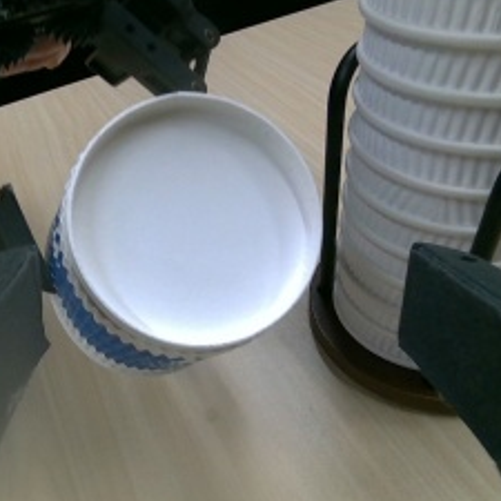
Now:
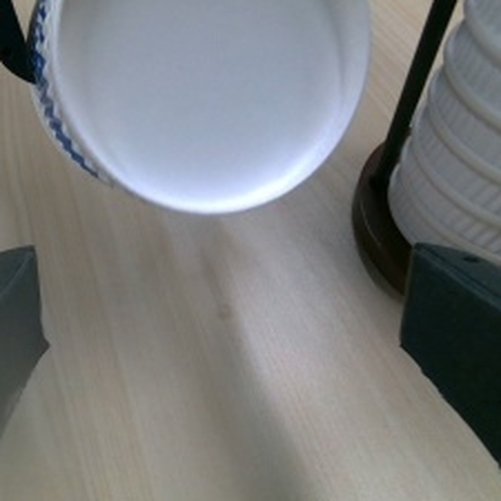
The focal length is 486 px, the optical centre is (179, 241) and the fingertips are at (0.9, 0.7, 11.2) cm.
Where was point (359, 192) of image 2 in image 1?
[311, 301]
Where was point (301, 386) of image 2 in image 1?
[282, 471]
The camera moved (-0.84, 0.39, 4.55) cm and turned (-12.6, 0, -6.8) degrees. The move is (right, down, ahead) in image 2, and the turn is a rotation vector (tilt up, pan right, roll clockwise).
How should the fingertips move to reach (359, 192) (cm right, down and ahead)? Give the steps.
Match in image 1: (311, 301)
Lens distortion: small
With the camera's turn undone = (311, 301) rotated by (12.6, 0, 6.8) degrees = (309, 209)
Parallax in x = 309 - 359 = -50 px
Pixels from centre = 309 - 179 = 130 px
Depth = (focal length × move right - pixels from centre × move ahead) / parallax = (486 × (-0.84) - 130 × 4.55) / (-50) = (-408.24 - 591.5) / (-50) = -999.74 / (-50) = 20.0 cm
Right of the camera = (x - centre x) × depth / focal length = (359 - 179) × 20.0 / 486 = 7.4 cm
Down from the camera = (y - centre y) × depth / focal length = (192 - 241) × 20.0 / 486 = -2.0 cm
From the fingertips = (right, down, depth) - fingertips = (7.4, -2.0, 20.0) - (0.9, 0.7, 11.2) = (6.5, -2.7, 8.8) cm
Between the fingers? no
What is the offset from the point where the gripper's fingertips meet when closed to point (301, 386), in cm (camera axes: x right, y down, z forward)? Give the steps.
Match in image 1: (282, 471)
Lens distortion: small
With the camera's turn undone = (282, 471) rotated by (12.6, 0, 6.8) degrees = (254, 360)
Parallax in x = 254 - 301 = -47 px
Pixels from centre = 254 - 179 = 75 px
Depth = (focal length × move right - pixels from centre × move ahead) / parallax = (486 × (-0.84) - 75 × 4.55) / (-47) = (-408.24 - 341.25) / (-47) = -749.49 / (-47) = 15.9 cm
Right of the camera = (x - centre x) × depth / focal length = (301 - 179) × 15.9 / 486 = 4.0 cm
Down from the camera = (y - centre y) × depth / focal length = (386 - 241) × 15.9 / 486 = 4.7 cm
From the fingertips = (right, down, depth) - fingertips = (4.0, 4.7, 15.9) - (0.9, 0.7, 11.2) = (3.1, 4.0, 4.7) cm
Between the fingers? no
